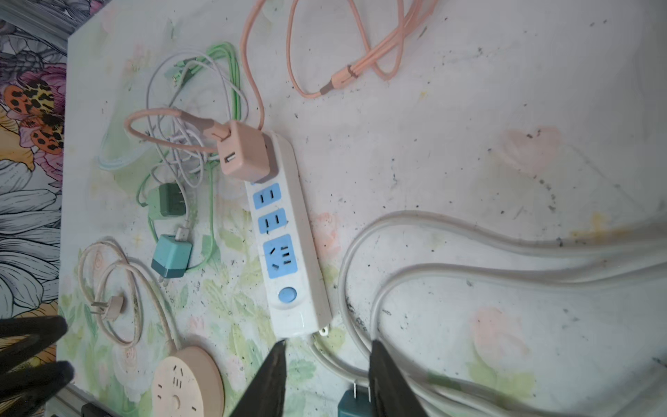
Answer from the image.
**Question:** Which side of centre would the teal charger at pixel (x=170, y=258) appear on in a copy of this photo wrongly mirrored left-to-right once, right or left?
**Answer:** right

**Question:** In a depth image where larger numbers mean farther from the camera, which would have the smaller value, the plug at pixel (x=241, y=149) or the teal charger at pixel (x=170, y=258)?
**Answer:** the plug

**Question:** Is the sign of range_to(the teal charger at pixel (x=170, y=258)) minus range_to(the plug at pixel (x=241, y=149)) positive or negative?
**Answer:** positive

